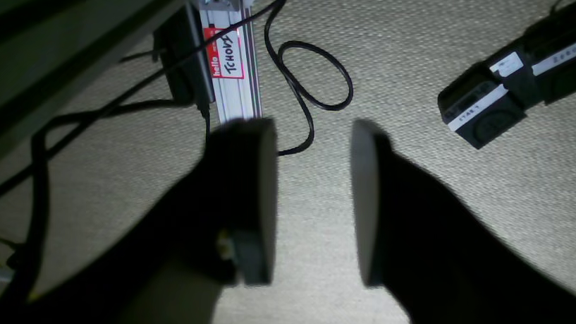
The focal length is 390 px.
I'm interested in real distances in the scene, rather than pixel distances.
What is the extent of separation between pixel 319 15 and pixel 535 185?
0.55 metres

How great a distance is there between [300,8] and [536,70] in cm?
37.3

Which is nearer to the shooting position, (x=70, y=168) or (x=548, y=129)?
(x=548, y=129)

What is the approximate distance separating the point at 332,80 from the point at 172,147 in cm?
38.7

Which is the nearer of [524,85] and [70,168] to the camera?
[524,85]

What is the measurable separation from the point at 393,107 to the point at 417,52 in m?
0.11

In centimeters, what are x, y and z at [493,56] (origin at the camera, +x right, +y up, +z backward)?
(32.6, 16.8, -59.9)

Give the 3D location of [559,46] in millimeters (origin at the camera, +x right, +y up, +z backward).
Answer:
(384, 163, -526)

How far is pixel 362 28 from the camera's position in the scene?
2.063 ft

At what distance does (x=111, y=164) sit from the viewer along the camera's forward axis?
91.4 cm

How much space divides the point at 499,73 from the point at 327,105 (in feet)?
0.97

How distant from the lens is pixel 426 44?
628mm

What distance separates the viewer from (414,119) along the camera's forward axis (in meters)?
0.71

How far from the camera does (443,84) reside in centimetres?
66.7

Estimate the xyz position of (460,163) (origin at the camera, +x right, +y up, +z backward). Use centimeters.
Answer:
(34.6, -0.3, -75.2)

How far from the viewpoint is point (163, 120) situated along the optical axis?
82.7 centimetres

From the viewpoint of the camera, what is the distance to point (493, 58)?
1.943 feet

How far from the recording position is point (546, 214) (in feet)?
2.61

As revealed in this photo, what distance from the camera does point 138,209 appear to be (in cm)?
98.6

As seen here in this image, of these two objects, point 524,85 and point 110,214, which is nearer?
point 524,85

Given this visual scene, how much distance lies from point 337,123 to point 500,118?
288 mm
